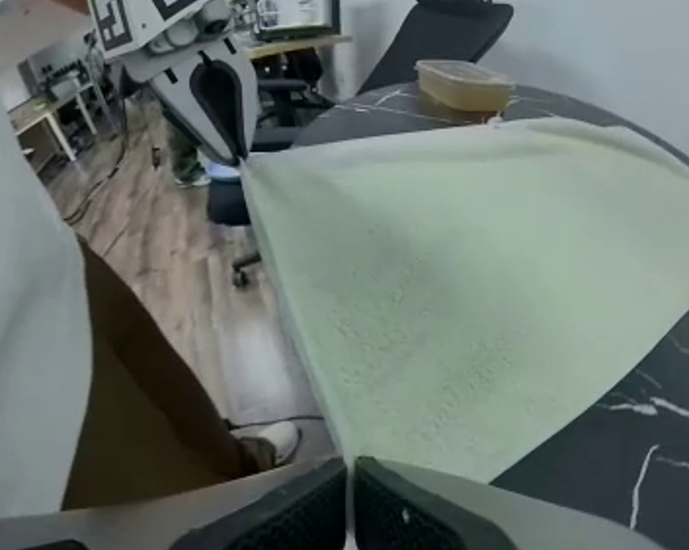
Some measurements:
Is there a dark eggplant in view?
Nope.

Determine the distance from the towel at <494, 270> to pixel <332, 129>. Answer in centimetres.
28.9 cm.

